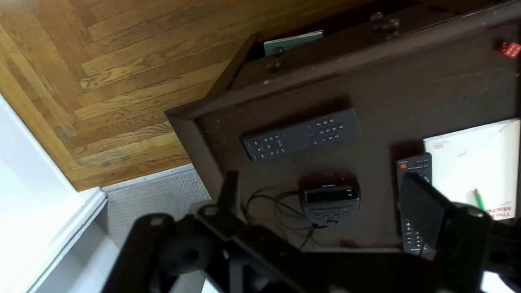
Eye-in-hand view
> I want to know how far the longer black plastic remote at <330, 128> is from the camera. Give it in centimetres. Digits only.
43.3
> How long does the longer black plastic remote at <330, 128> measure from end to end (centimetres)? Digits only.
17.1
